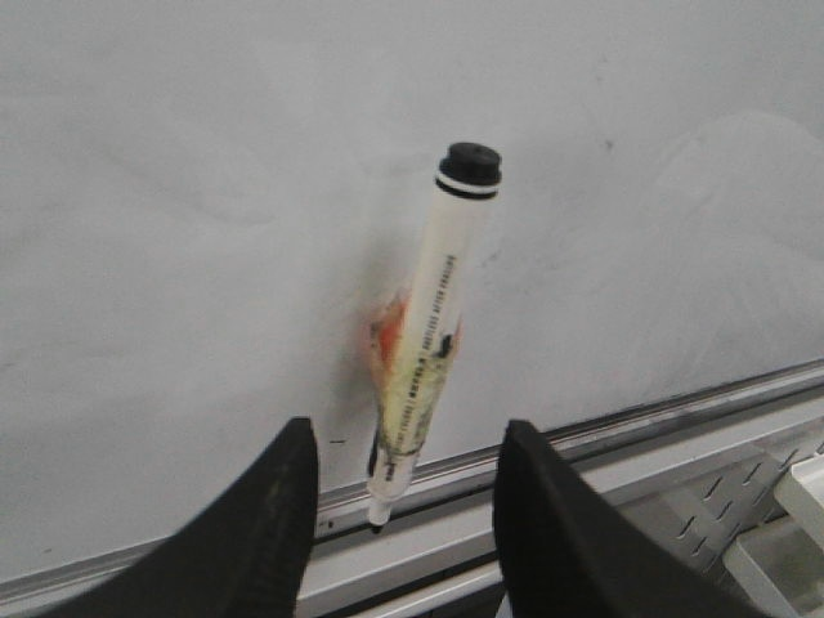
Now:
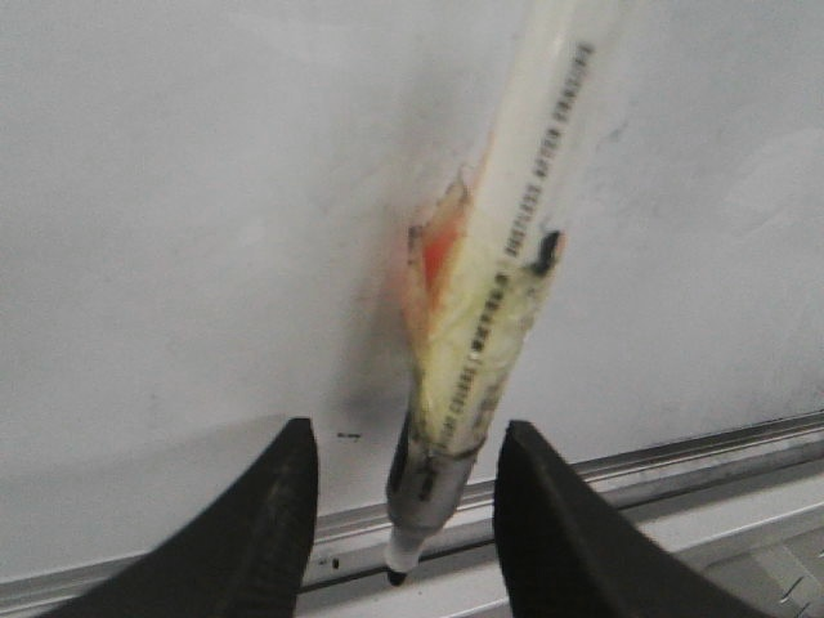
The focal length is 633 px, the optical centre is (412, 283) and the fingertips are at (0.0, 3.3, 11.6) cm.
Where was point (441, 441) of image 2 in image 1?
[396, 447]
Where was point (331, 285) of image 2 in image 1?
[327, 357]
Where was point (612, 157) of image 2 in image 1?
[493, 268]
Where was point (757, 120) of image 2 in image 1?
[584, 235]
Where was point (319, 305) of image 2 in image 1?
[320, 369]
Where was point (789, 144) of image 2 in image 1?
[609, 245]
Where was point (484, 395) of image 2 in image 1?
[419, 420]
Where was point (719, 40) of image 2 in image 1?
[551, 201]
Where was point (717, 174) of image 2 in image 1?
[564, 267]
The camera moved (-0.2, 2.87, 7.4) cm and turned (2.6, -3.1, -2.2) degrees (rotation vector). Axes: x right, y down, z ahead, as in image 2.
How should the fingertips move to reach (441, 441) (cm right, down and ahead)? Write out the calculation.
Match in image 1: (396, 447)
Lens distortion: small
With the camera's turn undone = (396, 447) rotated by (-2.6, 3.1, 2.2) degrees = (423, 478)
Parallax in y = 478 - 441 = 37 px
Pixels from centre = 478 - 283 = 195 px
Depth = (focal length · move down - pixels from centre · move ahead) / parallax = (633 · 2.87 - 195 · 7.4) / 37 = (1816.71 - 1443) / 37 = 373.71 / 37 = 10.1 cm
Right of the camera = (x - centre x) · depth / focal length = (441 - 412) · 10.1 / 633 = 0.5 cm
Down from the camera = (y - centre y) · depth / focal length = (441 - 283) · 10.1 / 633 = 2.5 cm
From the fingertips = (right, down, depth) - fingertips = (0.5, 2.5, 10.1) - (0.0, 3.3, 11.6) = (0.5, -0.8, -1.5) cm
Between the fingers? maybe
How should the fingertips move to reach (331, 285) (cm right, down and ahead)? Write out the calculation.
Match in image 1: (327, 357)
Lens distortion: small
With the camera's turn undone = (327, 357) rotated by (-2.6, 3.1, 2.2) degrees = (358, 383)
Parallax in y = 383 - 285 = 98 px
Pixels from centre = 383 - 283 = 100 px
Depth = (focal length · move down - pixels from centre · move ahead) / parallax = (633 · 2.87 - 100 · 7.4) / 98 = (1816.71 - 740) / 98 = 1076.71 / 98 = 11.0 cm
Right of the camera = (x - centre x) · depth / focal length = (331 - 412) · 11.0 / 633 = -1.4 cm
Down from the camera = (y - centre y) · depth / focal length = (285 - 283) · 11.0 / 633 = 0.0 cm
From the fingertips = (right, down, depth) - fingertips = (-1.4, 0.0, 11.0) - (0.0, 3.3, 11.6) = (-1.4, -3.3, -0.6) cm
Between the fingers? no
